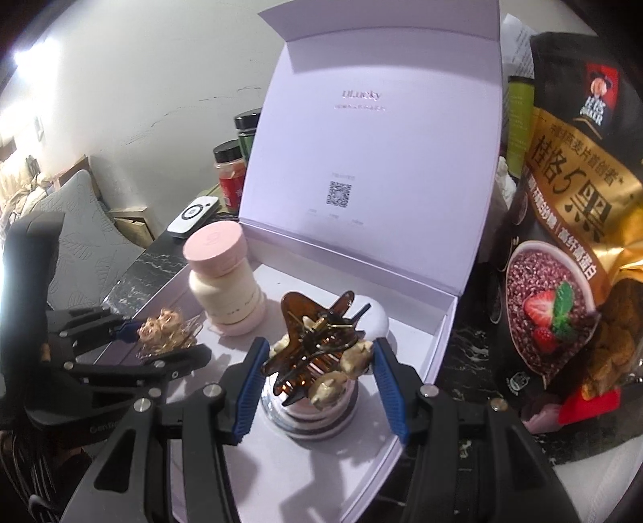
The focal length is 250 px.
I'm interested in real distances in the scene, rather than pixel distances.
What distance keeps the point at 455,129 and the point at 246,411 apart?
202mm

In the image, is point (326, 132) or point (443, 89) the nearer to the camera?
point (443, 89)

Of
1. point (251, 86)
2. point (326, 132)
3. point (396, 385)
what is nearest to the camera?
point (396, 385)

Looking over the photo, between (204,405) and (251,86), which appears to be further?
(251,86)

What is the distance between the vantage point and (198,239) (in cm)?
17.8

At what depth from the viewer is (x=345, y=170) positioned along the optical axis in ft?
0.590

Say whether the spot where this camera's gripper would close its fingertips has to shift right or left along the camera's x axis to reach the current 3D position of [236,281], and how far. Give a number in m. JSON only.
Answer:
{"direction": "left", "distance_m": 0.064}

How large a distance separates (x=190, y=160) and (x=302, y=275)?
0.480 m

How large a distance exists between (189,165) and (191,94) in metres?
0.189

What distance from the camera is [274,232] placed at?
22.7cm

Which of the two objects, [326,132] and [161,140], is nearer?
[326,132]

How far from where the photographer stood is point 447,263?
15.5 cm

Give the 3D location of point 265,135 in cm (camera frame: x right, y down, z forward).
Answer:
(-5.5, -14.4, 21.4)

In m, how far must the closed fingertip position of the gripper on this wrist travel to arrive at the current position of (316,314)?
0.030

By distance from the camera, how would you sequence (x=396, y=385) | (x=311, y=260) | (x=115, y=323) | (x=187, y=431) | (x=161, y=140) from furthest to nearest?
(x=161, y=140) → (x=311, y=260) → (x=115, y=323) → (x=396, y=385) → (x=187, y=431)

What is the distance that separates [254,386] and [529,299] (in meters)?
0.172

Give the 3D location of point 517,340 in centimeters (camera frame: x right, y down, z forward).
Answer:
(14.1, 4.5, 13.1)

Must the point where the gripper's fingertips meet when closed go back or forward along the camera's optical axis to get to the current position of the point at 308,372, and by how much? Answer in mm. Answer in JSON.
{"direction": "back", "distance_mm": 22}

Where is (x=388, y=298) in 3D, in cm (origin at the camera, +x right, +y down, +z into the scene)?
(5.7, 1.7, 19.8)

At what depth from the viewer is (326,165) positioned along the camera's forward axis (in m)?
0.187

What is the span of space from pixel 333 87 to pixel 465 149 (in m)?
0.124

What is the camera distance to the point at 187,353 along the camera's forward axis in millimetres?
148

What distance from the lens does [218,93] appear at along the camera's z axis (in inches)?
13.85

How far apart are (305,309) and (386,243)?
0.315 ft

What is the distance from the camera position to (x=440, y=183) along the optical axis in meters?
0.146

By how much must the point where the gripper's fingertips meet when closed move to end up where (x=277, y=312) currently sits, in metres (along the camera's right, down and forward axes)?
(-0.041, -0.004, 0.102)

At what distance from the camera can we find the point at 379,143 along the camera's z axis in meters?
0.161
